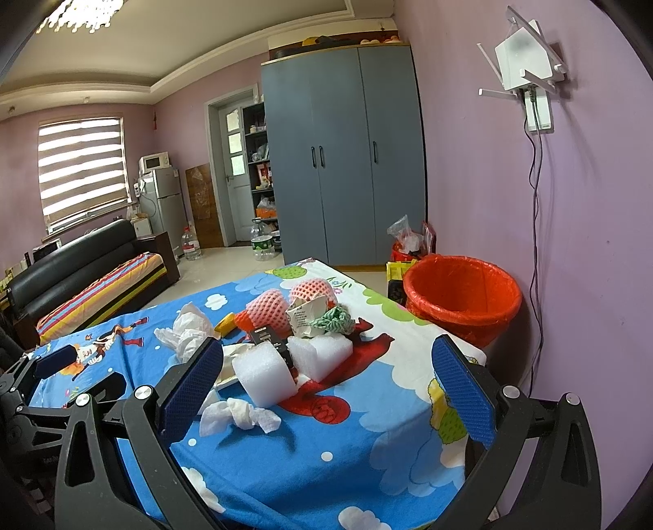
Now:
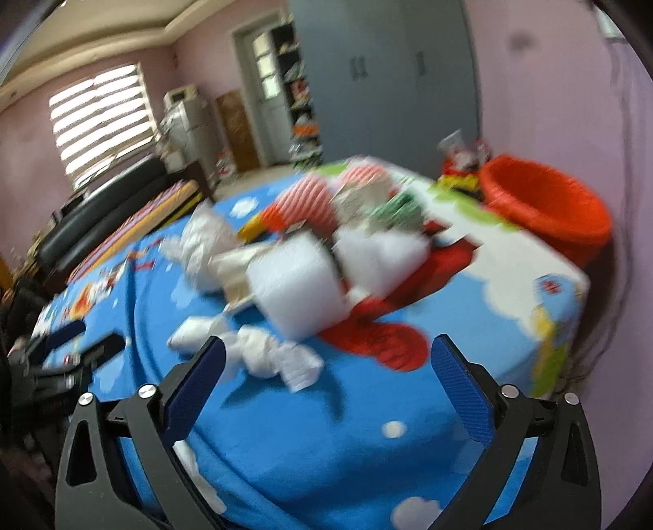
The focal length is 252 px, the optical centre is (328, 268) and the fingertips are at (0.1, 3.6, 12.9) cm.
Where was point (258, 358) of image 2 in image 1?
[241, 417]
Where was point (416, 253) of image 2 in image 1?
[343, 350]
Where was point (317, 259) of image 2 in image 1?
[277, 358]
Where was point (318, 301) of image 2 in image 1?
[278, 384]
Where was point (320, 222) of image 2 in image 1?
[277, 326]
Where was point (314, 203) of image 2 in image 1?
[274, 312]
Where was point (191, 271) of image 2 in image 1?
[184, 357]
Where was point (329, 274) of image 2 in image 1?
[283, 368]
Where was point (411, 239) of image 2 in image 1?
[340, 340]
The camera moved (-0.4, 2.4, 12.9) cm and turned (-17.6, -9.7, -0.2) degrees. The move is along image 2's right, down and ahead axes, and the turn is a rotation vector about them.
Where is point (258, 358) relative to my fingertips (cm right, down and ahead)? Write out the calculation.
Same point in image 1: (241, 417)
Lens distortion: too large to triangulate
Estimated depth ≈ 17.3 cm
Right of the camera ≈ -5.2 cm
Down from the camera ≈ 6.7 cm
Offset = (right, down, depth) - fingertips = (-5.2, 6.7, 17.3) - (0.1, 3.6, 12.9) = (-5.3, 3.1, 4.4) cm
If I closed now, would that point be between the fingertips? no
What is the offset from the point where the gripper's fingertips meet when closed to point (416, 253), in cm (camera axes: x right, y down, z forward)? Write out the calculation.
Same point in image 1: (343, 350)
Lens distortion: too large to triangulate
Estimated depth ≈ 23.7 cm
Right of the camera ≈ 8.6 cm
Down from the camera ≈ -1.5 cm
Offset = (right, down, depth) - fingertips = (8.6, -1.5, 23.7) - (0.1, 3.6, 12.9) = (8.5, -5.1, 10.8) cm
If I closed now, would that point be between the fingertips? no
